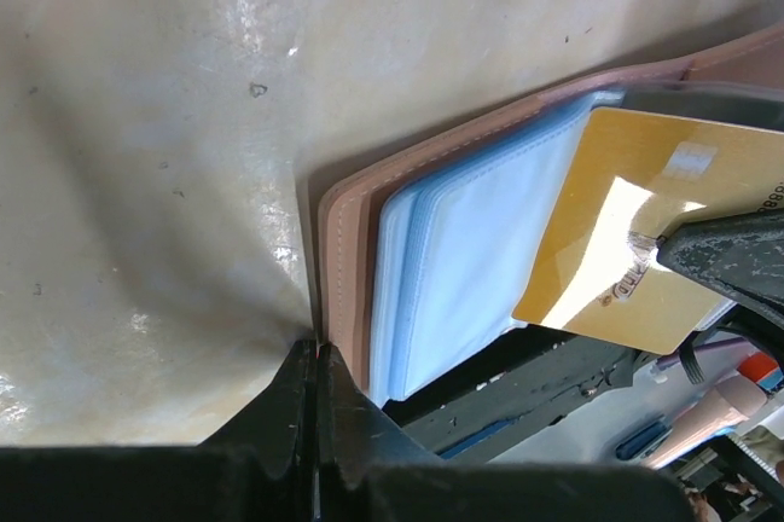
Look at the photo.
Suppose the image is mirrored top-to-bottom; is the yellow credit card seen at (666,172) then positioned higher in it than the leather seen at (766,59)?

Yes

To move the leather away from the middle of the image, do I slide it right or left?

Right

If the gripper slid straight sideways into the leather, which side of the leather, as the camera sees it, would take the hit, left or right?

Left

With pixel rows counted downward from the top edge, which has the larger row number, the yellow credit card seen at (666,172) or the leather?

The yellow credit card

